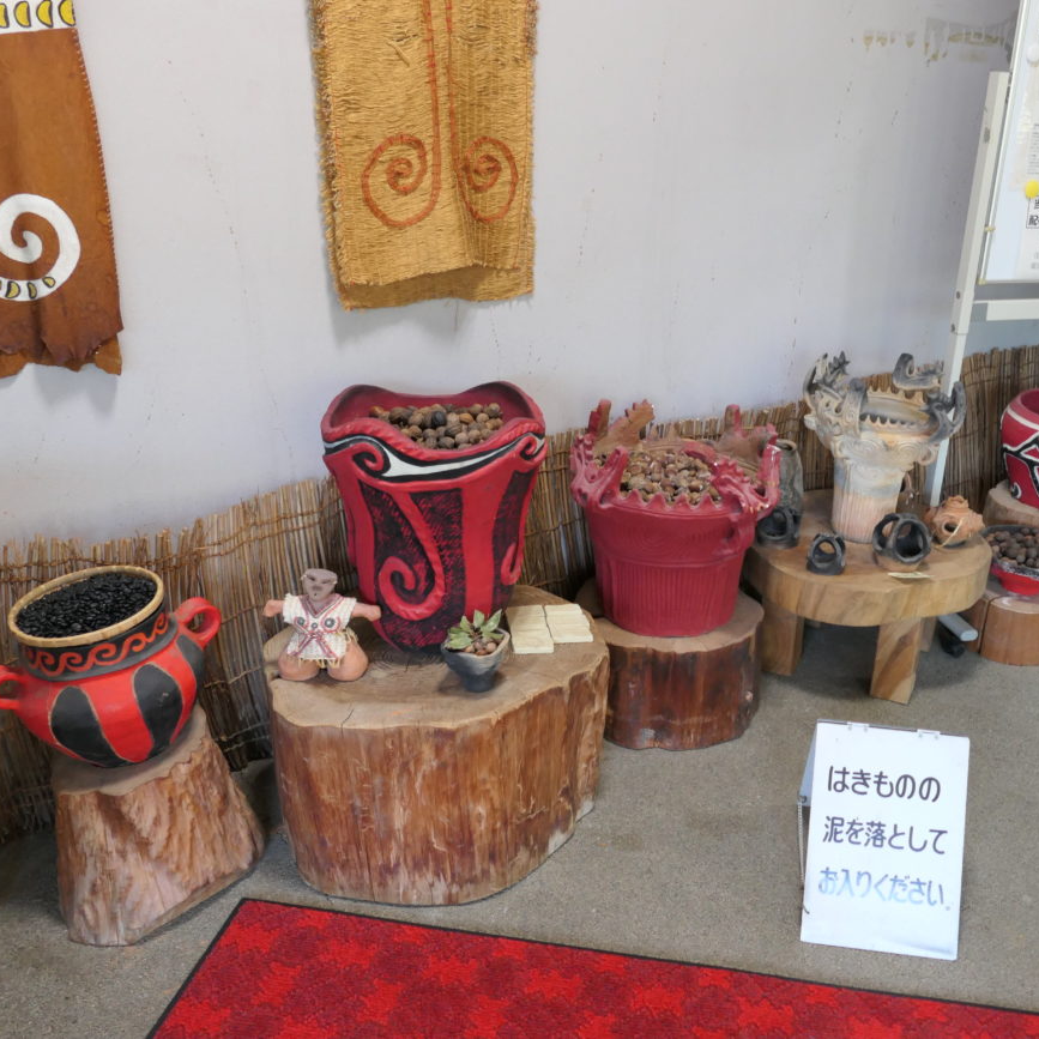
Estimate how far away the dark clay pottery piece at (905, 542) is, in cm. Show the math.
Endpoints: (871, 541), (932, 541)
Actual span ≈ 14.4 cm
Apparent span = 932 - 871 = 61 px
Focal length ≈ 1080 px
Distance = focal length × actual span / apparent span = 1080 × 14.4 / 61 = 255.0 cm
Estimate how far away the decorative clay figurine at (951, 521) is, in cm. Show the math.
Endpoints: (934, 542), (980, 514)
Actual span ≈ 13.2 cm
Apparent span = √((980 - 934)² + (542 - 514)²) = 54 px
Distance = focal length × actual span / apparent span = 1080 × 13.2 / 54 = 264.0 cm
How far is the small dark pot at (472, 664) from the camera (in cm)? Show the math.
Endpoints: (442, 651), (507, 651)
Actual span ≈ 11.4 cm
Apparent span = 507 - 442 = 65 px
Distance = focal length × actual span / apparent span = 1080 × 11.4 / 65 = 189.4 cm
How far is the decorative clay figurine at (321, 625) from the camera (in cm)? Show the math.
Endpoints: (263, 614), (381, 614)
Actual span ≈ 20.9 cm
Apparent span = 381 - 263 = 118 px
Distance = focal length × actual span / apparent span = 1080 × 20.9 / 118 = 191.3 cm
